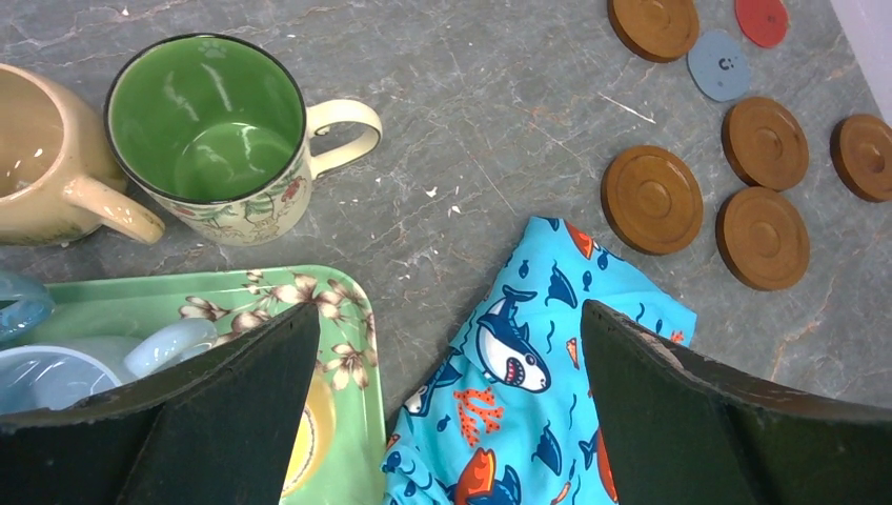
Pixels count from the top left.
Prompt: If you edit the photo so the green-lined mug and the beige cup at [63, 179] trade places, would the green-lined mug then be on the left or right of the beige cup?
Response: left

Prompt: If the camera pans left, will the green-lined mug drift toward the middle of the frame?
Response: yes

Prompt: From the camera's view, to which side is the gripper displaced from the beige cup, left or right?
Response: right

